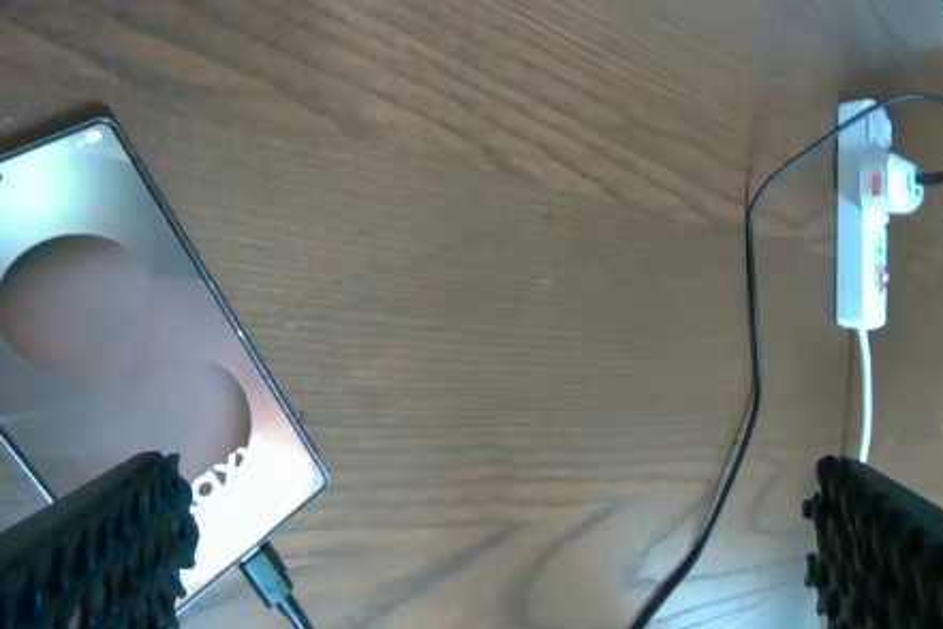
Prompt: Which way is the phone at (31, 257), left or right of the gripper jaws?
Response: left

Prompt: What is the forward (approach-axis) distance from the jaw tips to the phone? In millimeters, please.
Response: 123 mm

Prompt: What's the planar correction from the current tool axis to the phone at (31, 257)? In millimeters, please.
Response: 154 mm to the left, then 26 mm down

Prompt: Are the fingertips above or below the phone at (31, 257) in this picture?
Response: below

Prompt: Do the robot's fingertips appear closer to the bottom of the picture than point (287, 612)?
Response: no

